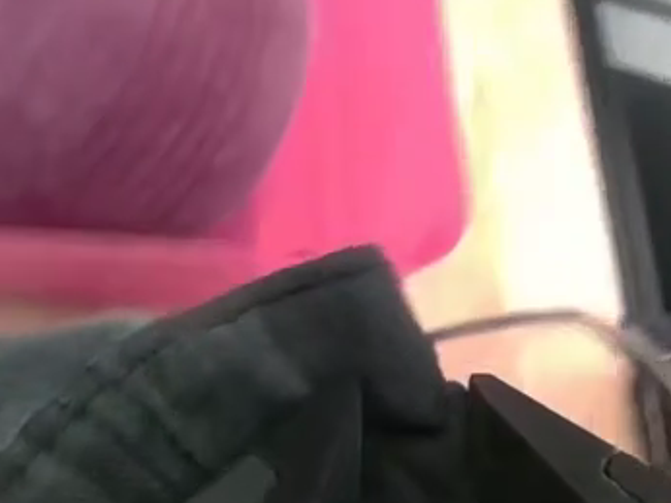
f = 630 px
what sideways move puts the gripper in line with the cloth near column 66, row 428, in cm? 5.2 to the left
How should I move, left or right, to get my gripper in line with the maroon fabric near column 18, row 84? left
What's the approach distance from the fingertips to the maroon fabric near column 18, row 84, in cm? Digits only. 2.5
